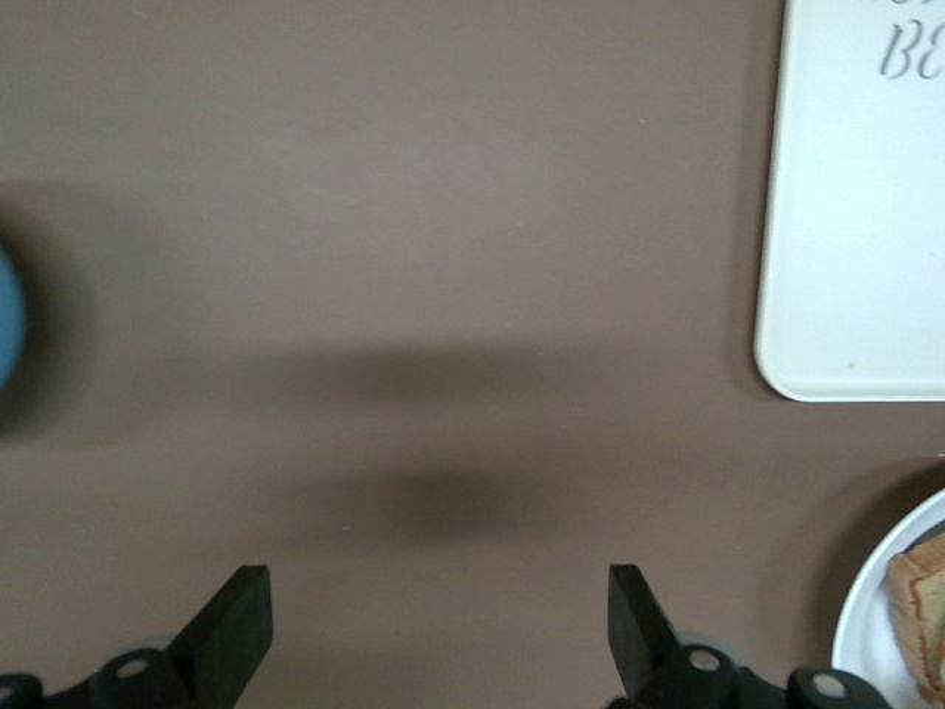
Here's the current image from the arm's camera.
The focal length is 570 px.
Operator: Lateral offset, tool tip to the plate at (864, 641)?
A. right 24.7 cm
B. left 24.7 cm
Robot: A. right 24.7 cm
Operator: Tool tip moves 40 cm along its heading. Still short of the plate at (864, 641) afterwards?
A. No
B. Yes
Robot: A. No
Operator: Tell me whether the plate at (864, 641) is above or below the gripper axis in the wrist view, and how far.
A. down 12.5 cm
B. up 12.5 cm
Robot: A. down 12.5 cm
